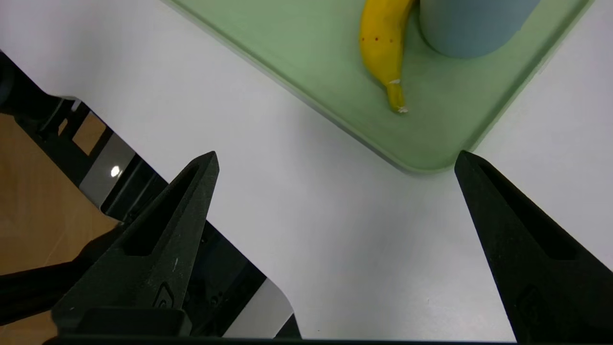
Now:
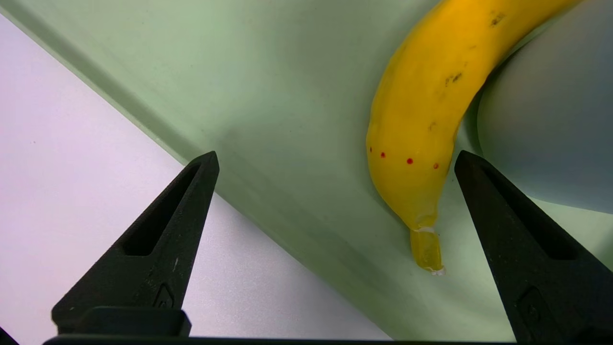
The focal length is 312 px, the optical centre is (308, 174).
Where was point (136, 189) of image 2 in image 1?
[235, 91]
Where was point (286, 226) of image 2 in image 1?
[317, 99]
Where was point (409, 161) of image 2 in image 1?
[376, 39]
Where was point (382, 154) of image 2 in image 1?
[362, 39]
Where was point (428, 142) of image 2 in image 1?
[385, 27]
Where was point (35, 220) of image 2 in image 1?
[181, 115]
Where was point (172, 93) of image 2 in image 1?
[254, 35]
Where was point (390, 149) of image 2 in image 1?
[366, 34]
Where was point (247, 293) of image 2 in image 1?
[296, 142]
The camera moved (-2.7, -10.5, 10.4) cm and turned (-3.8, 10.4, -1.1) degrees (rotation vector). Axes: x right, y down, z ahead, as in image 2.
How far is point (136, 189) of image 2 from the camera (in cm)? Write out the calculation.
Match in image 1: (235, 91)
Lens distortion: small
Corrected for the turn = (235, 91) rotated by (3.8, -10.4, 1.1) degrees = (172, 60)
Shift in y = 60 - 189 = -129 px
Pixels from centre = 60 - 174 = -114 px
Depth = (focal length · move down - pixels from centre · move ahead) / shift = (312 · (-10.5) - (-114) · 10.4) / (-129) = (-3276 - (-1185.6)) / (-129) = -2090.4 / (-129) = 16.2 cm
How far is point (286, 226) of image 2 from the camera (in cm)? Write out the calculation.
Match in image 1: (317, 99)
Lens distortion: small
Corrected for the turn = (317, 99) rotated by (3.8, -10.4, 1.1) degrees = (261, 75)
Shift in y = 75 - 226 = -151 px
Pixels from centre = 75 - 174 = -99 px
Depth = (focal length · move down - pixels from centre · move ahead) / shift = (312 · (-10.5) - (-99) · 10.4) / (-151) = (-3276 - (-1029.6)) / (-151) = -2246.4 / (-151) = 14.9 cm
